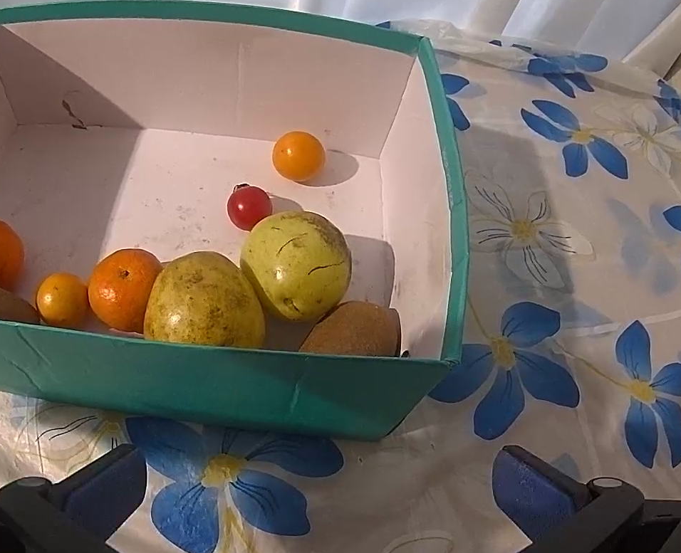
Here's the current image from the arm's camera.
Looking at this photo, what's the depth of the teal cardboard box at <168, 374>, in inches?
7.5 inches

Looking at this photo, what's the depth of the surface at <224, 60>, in inches?
12.0 inches

Looking at this photo, what's the depth of the surface at <646, 267>, in inches?
14.7 inches

Looking at this photo, what's the depth of the surface at <364, 75>, in inches?
12.2 inches

Looking at this photo, what's the depth of the surface at <607, 282>, in inches?
14.0 inches

